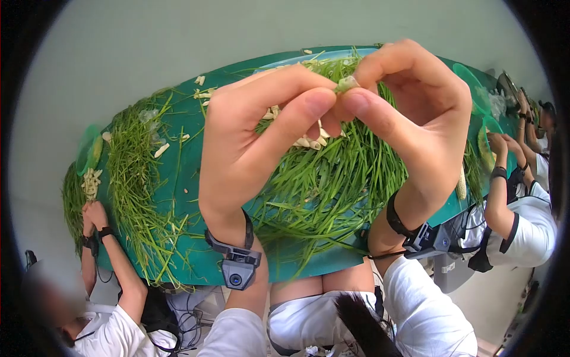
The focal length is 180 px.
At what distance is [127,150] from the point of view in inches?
14.80

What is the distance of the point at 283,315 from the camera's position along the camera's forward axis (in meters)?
0.387

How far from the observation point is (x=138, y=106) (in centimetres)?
47.5

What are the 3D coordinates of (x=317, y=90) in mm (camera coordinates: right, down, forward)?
(16, -41, 82)

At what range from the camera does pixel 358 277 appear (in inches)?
17.57

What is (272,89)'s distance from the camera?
0.082 metres

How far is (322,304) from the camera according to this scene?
0.401 metres

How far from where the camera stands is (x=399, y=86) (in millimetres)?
104

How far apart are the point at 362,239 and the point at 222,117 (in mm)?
348

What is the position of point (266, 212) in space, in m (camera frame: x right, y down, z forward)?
(-0.038, 0.076, 0.359)

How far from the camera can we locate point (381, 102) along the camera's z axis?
7.8 cm

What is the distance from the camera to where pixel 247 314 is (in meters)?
0.192

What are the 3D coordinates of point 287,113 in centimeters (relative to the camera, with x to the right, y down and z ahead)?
(0.1, -3.0, 8.8)
